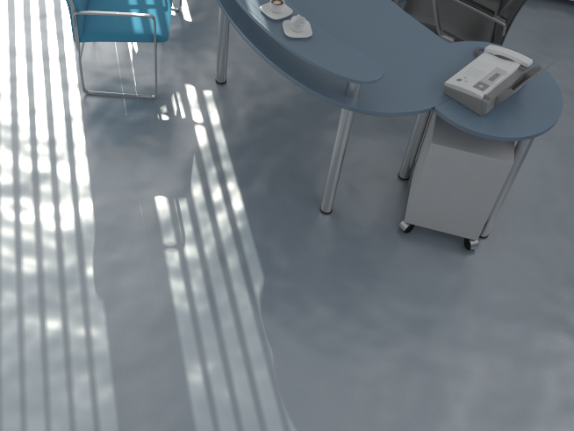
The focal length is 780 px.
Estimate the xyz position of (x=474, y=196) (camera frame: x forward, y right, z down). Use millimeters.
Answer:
(3479, 831, -87)

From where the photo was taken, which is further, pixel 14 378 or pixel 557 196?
pixel 557 196

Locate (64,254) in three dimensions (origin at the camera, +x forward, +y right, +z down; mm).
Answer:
(3478, -998, 173)

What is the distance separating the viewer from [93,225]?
3.60 m

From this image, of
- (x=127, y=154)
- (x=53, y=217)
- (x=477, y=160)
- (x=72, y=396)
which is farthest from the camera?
(x=127, y=154)

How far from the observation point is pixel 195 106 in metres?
4.18

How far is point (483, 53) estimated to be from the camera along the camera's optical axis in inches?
134

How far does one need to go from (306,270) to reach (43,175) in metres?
1.37

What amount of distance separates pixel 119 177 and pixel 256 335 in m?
1.09

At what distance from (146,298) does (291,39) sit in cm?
127

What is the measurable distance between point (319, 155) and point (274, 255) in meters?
0.70

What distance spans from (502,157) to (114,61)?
2243mm

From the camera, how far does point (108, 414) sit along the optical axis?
3030mm

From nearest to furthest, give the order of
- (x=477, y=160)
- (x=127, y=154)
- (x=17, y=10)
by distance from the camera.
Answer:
(x=477, y=160) < (x=127, y=154) < (x=17, y=10)

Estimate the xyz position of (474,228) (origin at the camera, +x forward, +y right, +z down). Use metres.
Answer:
(3.64, 0.87, 0.06)

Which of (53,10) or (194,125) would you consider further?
(53,10)

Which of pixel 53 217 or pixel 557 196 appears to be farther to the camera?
pixel 557 196

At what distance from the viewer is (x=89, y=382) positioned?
10.2 feet

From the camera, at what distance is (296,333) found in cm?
335

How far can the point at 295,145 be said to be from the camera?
13.3 ft

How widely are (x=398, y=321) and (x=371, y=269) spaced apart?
0.29m

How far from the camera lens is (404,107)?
3.20 metres

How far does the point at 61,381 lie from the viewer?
3.09 metres
